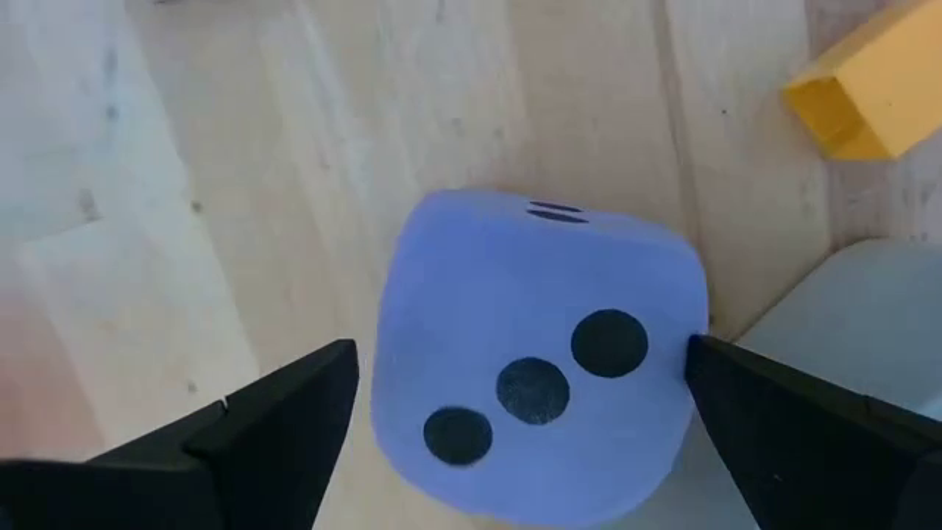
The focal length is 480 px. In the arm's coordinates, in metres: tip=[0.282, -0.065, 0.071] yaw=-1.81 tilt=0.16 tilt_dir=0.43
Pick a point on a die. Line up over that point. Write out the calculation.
Die: pixel (537, 374)
Where the gripper would land: (518, 353)
Gap right in the picture ≈ 0.004 m
Gap up in the picture ≈ -0.004 m
Picture right, in the arm's axes = (cos(yaw), sin(yaw)) = (cos(-1.81), sin(-1.81)) = (-0.237, -0.972)
Picture up, in the arm's axes = (-sin(yaw), cos(yaw)) = (0.972, -0.237)
Move = gap right × picture right + gap up × picture up = 0.004 × (-0.237, -0.972) + (-0.004) × (0.972, -0.237) = (-0.005, -0.003) m
Goal = tip + move = (0.282, -0.065) + (-0.005, -0.003) = (0.277, -0.068) m
Length of the move = √((-0.005)² + (-0.003)²) = 0.006 m
Lined up to begin with (within 0.02 m)? 0.006 < 0.02, so yes
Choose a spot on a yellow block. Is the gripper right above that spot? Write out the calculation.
Yellow block: pixel (869, 94)
Where the gripper would land: (518, 353)
Gap right in the picture ≈ 0.094 m
Gap up in the picture ≈ 0.060 m
Picture right, in the arm's axes = (cos(yaw), sin(yaw)) = (cos(-1.81), sin(-1.81)) = (-0.237, -0.972)
Picture up, in the arm's axes = (-sin(yaw), cos(yaw)) = (0.972, -0.237)
Move = gap right × picture right + gap up × picture up = 0.094 × (-0.237, -0.972) + 0.060 × (0.972, -0.237) = (0.036, -0.106) m
Goal = tip + move = (0.282, -0.065) + (0.036, -0.106) = (0.318, -0.171) m
Length of the move = √(0.036² + (-0.106)²) = 0.112 m
Lined up (within 0.02 m)? 0.112 ≥ 0.02, so no
